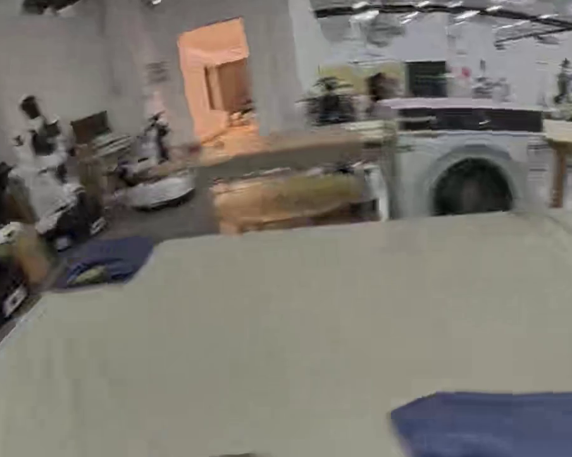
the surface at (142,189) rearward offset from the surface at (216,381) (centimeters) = 325
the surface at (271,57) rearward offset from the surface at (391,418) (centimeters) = 541
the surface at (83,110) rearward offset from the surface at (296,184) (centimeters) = 292
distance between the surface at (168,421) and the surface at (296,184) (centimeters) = 169
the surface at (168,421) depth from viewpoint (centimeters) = 41
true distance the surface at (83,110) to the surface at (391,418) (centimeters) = 600
